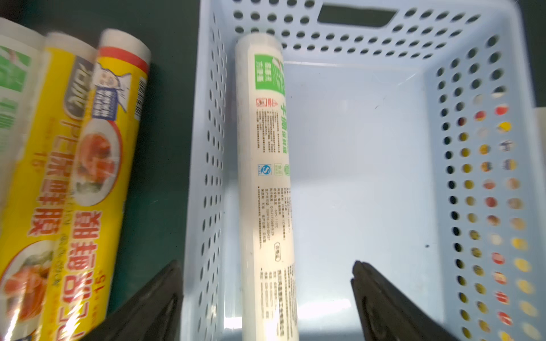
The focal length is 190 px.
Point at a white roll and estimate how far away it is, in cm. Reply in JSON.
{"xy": [270, 304], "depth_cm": 14.2}
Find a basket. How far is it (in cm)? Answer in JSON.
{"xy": [416, 157], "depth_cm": 21.6}
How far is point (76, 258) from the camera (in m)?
0.150
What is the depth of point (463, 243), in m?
0.181
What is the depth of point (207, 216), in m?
0.142
